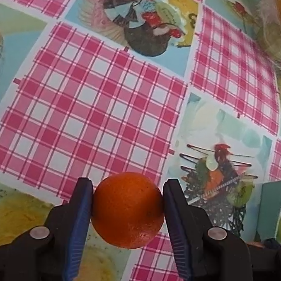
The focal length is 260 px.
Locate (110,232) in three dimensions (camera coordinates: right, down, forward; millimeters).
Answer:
(-14, 45, 117)

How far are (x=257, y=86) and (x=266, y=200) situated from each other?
124 millimetres

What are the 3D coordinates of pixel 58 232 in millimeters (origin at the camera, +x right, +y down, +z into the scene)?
(-28, 33, 82)

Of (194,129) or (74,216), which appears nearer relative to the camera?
(74,216)

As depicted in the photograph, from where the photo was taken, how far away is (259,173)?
240 millimetres

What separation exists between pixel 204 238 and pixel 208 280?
0.016 metres

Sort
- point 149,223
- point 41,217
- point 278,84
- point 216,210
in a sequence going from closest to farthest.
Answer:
point 149,223
point 41,217
point 216,210
point 278,84

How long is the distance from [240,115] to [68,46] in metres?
0.172

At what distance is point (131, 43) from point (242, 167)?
15.4 centimetres

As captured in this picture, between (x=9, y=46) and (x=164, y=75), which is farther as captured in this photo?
(x=164, y=75)

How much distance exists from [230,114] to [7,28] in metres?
0.211

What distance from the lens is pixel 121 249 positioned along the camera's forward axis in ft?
0.558

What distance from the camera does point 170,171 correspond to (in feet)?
0.653

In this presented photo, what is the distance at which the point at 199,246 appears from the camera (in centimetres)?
7.9

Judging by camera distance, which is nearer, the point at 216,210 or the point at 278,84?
the point at 216,210

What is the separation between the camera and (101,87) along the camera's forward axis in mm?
188

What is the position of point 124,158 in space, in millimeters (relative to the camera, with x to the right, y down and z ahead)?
(-12, 13, 185)

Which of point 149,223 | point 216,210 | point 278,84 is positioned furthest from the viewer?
point 278,84

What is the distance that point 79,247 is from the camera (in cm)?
8.7

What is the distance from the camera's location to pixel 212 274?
6.9 cm

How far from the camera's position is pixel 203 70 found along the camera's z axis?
0.231m

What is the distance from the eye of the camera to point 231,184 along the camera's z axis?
0.223 meters

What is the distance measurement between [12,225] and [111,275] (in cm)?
7.7
